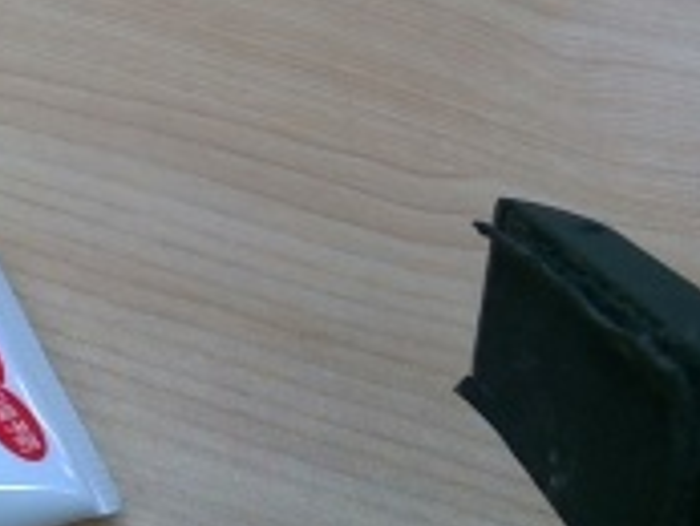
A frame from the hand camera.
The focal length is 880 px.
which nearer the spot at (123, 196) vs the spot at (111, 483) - The spot at (111, 483)
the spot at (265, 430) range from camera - 162mm
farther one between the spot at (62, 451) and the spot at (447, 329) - The spot at (447, 329)
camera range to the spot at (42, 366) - 149mm
